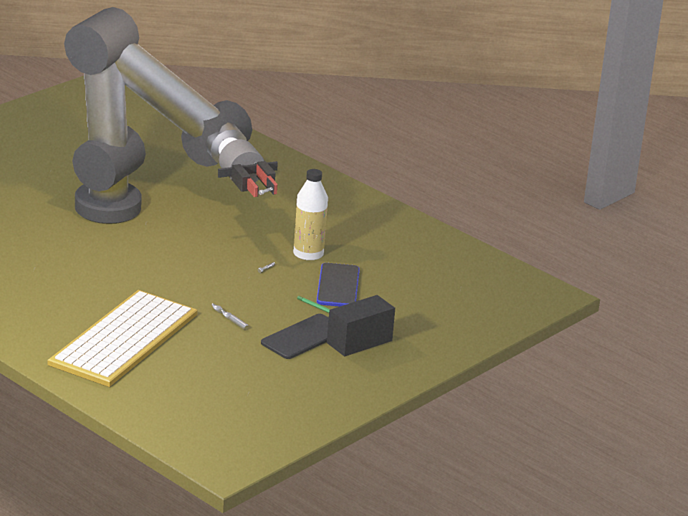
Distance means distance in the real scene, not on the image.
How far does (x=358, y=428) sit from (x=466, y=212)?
2.651m

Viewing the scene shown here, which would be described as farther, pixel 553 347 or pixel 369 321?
pixel 553 347

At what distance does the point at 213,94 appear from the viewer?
7195 millimetres

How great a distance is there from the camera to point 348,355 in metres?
4.238

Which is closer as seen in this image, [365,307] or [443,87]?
[365,307]

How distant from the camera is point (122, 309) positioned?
429.2 cm

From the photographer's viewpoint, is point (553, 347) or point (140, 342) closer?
point (140, 342)

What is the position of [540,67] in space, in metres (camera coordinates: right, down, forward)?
(0.623, -0.605, 7.375)

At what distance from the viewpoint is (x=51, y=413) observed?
557.5cm

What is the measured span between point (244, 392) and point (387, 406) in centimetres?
25.2

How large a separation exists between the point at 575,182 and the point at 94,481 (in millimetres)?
2089

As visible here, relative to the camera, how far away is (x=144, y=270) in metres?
4.456

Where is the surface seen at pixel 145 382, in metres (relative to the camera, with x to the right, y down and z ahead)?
(-0.351, 0.219, 4.110)

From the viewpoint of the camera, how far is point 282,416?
4.047m

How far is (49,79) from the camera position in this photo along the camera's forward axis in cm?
720.5

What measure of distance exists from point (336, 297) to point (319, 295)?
0.032 metres

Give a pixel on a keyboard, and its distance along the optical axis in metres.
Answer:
(122, 338), 4.200 metres

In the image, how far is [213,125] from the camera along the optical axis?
15.103 feet
